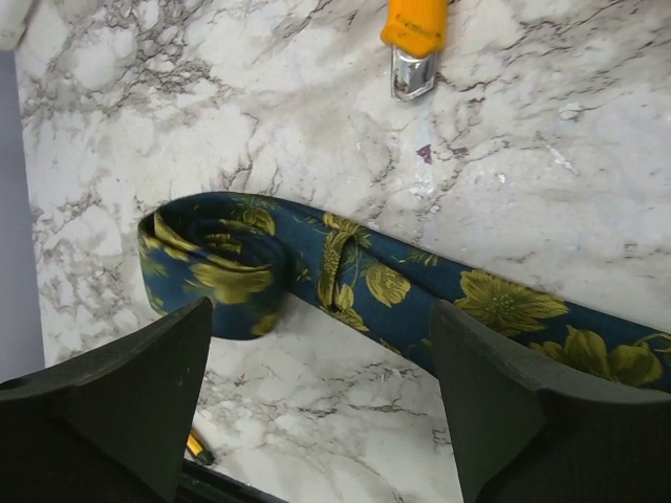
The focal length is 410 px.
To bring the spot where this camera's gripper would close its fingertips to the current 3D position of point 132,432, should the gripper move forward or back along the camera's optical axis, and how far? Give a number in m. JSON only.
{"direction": "back", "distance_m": 0.057}

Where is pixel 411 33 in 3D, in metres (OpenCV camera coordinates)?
(0.031, -0.097, 0.177)

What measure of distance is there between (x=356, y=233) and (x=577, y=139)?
0.343ft

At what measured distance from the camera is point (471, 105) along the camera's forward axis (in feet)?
0.598

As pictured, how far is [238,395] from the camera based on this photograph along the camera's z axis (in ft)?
0.955

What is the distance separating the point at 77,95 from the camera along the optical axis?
0.403m

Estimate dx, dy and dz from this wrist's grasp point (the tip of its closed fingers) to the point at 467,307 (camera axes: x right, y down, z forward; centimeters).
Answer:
(6.4, 0.4, 3.6)

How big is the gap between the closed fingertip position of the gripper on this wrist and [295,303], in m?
0.106

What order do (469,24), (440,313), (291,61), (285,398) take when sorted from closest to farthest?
(440,313), (469,24), (291,61), (285,398)

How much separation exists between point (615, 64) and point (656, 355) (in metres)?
0.106

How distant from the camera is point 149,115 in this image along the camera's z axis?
13.03 inches

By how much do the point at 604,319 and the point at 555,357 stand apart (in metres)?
0.025

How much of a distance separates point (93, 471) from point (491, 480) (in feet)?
0.270

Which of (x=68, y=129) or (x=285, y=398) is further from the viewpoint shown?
(x=68, y=129)

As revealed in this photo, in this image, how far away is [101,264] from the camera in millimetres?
397

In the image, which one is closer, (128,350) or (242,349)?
(128,350)

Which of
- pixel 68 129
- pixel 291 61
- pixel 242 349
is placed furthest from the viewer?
pixel 68 129

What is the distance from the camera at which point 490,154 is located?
17.9 centimetres

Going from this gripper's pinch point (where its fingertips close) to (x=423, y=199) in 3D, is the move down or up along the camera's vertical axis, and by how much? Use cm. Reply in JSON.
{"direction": "up", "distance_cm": 4.6}

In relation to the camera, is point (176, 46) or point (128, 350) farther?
point (176, 46)

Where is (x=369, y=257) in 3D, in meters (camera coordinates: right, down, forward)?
(0.015, 0.000, 0.206)

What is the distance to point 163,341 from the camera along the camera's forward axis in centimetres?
10.7

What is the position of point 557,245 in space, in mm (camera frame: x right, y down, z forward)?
(89, -4, 166)

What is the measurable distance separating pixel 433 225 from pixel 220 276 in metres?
0.108

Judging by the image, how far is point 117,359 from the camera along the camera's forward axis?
0.090 metres

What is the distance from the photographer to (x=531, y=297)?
6.57 inches

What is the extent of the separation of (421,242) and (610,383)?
0.130m
